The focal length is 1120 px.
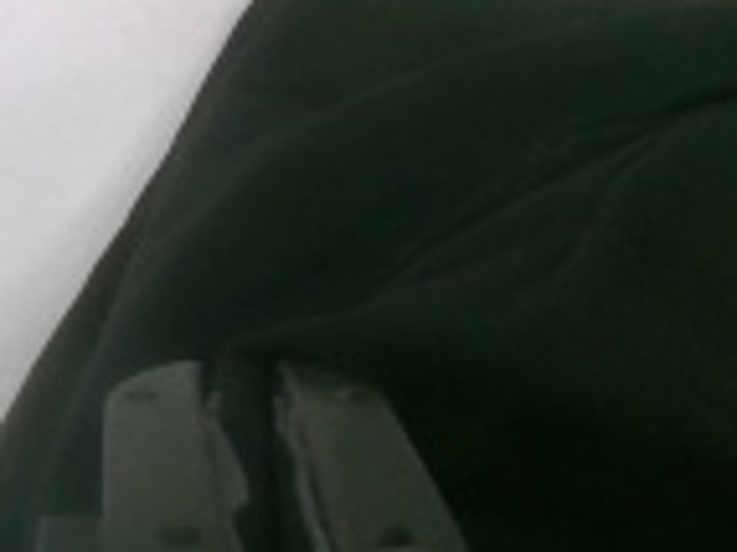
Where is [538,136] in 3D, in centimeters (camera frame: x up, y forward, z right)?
(2.3, 20.6, 2.8)

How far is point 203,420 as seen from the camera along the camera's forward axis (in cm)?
10.6

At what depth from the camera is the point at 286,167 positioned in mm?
188

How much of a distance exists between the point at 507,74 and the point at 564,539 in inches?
3.29

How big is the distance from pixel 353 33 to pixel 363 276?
69 millimetres

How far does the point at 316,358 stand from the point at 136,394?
0.160 feet

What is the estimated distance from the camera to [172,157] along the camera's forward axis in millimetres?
206

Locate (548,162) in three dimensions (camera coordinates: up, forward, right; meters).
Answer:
(0.019, 0.203, 0.029)

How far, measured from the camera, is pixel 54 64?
0.223 meters

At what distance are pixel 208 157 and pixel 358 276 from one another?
0.038 m

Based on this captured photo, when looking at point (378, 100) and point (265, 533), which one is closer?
point (265, 533)

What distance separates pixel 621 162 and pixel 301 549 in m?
0.126

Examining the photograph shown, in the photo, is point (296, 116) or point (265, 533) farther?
point (296, 116)

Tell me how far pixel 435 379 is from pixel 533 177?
5.1 cm

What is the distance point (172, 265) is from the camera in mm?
174

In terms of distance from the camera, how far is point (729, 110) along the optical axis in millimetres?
209

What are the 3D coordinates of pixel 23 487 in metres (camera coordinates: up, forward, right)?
(-0.031, 0.155, -0.050)

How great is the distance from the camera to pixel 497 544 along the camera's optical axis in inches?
6.61

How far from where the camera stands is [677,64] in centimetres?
22.0

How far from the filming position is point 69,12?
234mm
